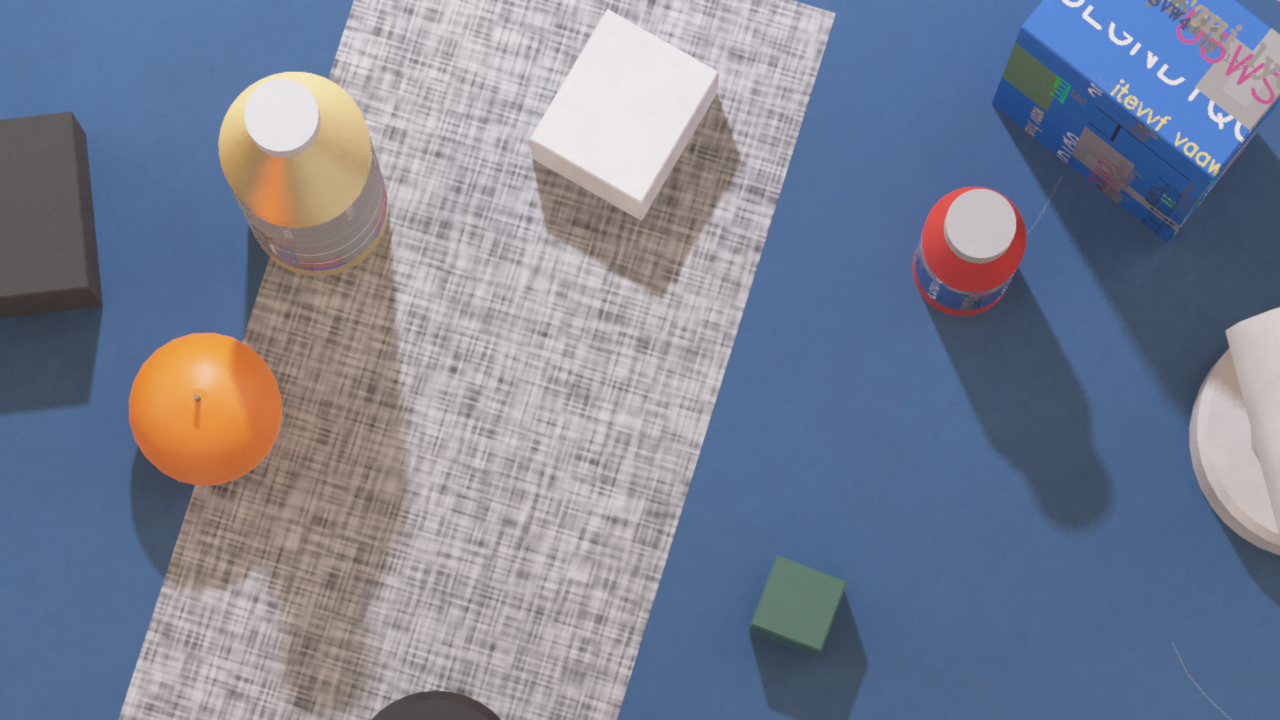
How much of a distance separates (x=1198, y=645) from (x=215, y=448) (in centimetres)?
44.5

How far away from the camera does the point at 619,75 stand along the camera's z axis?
1881 millimetres

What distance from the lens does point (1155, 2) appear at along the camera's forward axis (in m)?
1.774

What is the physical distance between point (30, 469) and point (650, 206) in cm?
30.3

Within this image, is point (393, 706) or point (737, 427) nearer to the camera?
point (393, 706)

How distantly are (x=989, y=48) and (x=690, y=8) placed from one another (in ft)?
0.451

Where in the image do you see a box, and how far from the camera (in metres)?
(624, 114), 1.879 metres

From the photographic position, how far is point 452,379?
1.905 m

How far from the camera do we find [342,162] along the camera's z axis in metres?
1.760

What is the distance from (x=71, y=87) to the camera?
6.318 ft

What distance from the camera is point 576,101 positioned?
6.166 ft

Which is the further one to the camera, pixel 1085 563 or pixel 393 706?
pixel 1085 563

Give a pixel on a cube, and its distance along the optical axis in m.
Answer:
(797,606), 1.857 m

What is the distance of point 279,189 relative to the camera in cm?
175.6

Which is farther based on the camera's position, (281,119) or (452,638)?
(452,638)

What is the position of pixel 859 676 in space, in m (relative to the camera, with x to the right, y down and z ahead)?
(0.098, 0.141, 1.885)

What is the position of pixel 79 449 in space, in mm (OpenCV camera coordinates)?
(-252, 40, 1901)

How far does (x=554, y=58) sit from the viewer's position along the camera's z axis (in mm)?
1927

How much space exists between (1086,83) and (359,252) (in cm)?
34.0
